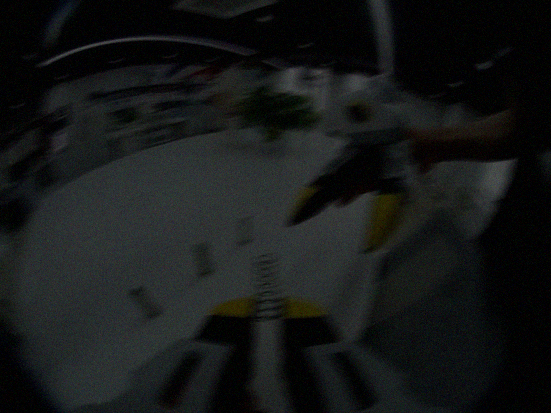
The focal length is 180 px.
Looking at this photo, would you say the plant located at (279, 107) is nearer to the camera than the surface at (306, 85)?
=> Yes.
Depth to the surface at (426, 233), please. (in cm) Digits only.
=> 22.8
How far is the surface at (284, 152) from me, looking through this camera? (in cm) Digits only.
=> 83.8
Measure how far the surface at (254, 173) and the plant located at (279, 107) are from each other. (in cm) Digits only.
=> 33.9
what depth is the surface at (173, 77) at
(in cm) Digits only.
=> 377.7
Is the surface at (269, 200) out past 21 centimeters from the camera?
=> Yes.
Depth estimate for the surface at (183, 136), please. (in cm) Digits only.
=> 263.7
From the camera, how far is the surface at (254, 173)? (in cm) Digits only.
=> 59.1
